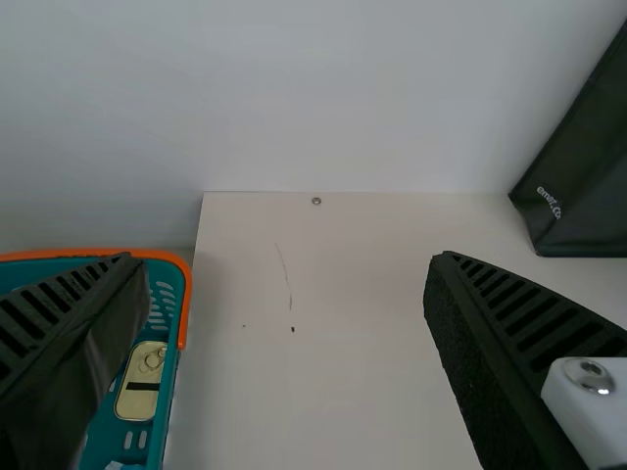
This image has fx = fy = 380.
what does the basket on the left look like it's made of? plastic, by the look of it
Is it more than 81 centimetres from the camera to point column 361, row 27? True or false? False
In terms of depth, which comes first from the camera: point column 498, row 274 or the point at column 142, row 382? point column 498, row 274
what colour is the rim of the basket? the rim is orange.
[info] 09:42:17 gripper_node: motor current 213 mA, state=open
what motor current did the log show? the log showed a motor current of 213 mA.
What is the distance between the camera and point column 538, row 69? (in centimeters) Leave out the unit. 45.5
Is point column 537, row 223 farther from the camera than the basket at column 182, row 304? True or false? True
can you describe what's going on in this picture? a gripper with two dark ridged fingers is hovering over a mostly bare white surface with a few small marks on it. on the left there's a teal basket with an orange rim and a pale gold item inside, and on the right there's part of a black item with white lettering.
